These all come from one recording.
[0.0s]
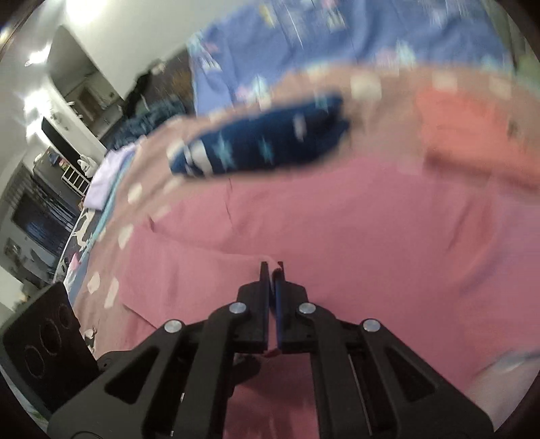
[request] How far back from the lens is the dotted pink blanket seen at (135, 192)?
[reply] approx. 56.0 centimetres
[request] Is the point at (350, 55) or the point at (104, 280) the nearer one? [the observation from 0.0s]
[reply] the point at (104, 280)
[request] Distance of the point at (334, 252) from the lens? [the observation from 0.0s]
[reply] approx. 17.5 centimetres
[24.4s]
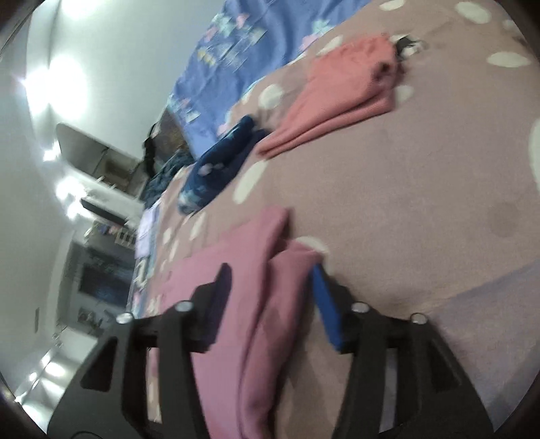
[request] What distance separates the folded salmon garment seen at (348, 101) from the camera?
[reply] approx. 16.6 centimetres
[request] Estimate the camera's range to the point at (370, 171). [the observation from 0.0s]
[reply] approx. 20.9 centimetres
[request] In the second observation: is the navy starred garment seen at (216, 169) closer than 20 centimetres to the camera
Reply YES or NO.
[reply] NO
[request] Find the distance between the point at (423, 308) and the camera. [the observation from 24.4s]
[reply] approx. 6.9 centimetres
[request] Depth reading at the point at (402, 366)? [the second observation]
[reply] approx. 4.8 centimetres
